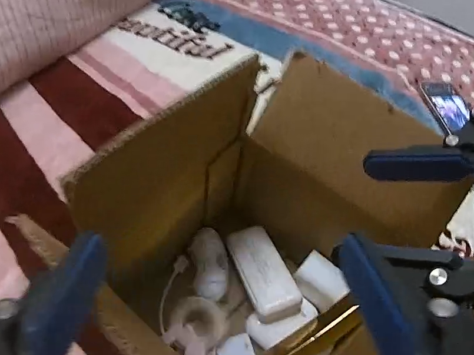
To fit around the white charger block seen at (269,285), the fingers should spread four centimetres.
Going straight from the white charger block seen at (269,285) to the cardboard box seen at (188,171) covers eleven centimetres.
